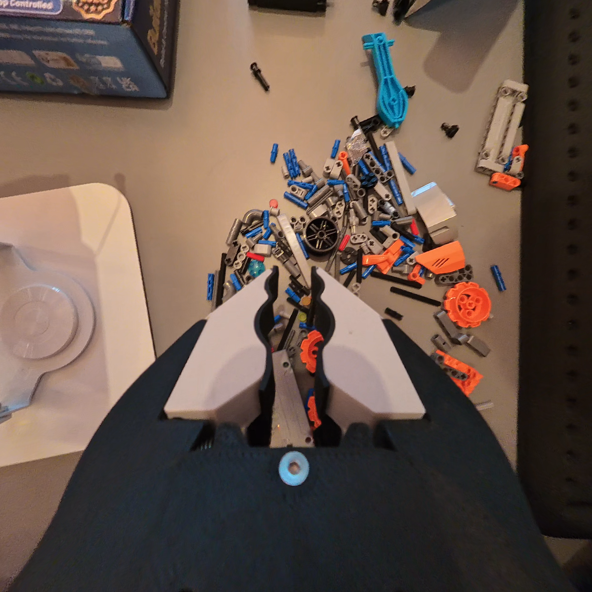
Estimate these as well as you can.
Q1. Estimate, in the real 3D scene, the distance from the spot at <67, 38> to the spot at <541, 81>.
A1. Roughly 15.5 in.

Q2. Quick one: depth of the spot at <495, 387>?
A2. The depth is 8.9 in.

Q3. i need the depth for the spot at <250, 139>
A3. About 9.1 in from the camera.

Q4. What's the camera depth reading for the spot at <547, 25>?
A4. Roughly 9.0 in.

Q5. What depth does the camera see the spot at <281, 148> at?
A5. Close to 9.1 in.

